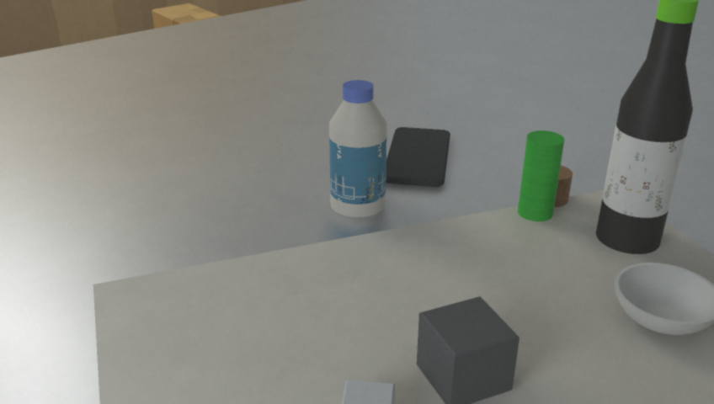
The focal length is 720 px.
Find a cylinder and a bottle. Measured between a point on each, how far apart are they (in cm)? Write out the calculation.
Cylinder: pixel (540, 175), depth ~ 70.4 cm
Bottle: pixel (358, 153), depth ~ 70.4 cm
Difference in the image plane ~ 18.0 cm
Depth difference = 70.4 - 70.4 = 0.0 cm
Distance = sqrt(difference in the image plane**2 + depth difference**2) = sqrt(18.0**2 + 0.0**2) = 18.0 cm
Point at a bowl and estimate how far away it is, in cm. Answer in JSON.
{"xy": [666, 298], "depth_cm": 60.9}
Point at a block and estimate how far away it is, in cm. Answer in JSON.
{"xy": [466, 351], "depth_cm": 48.2}
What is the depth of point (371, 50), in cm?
122.9
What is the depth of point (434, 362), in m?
0.511
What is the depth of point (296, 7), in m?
1.483
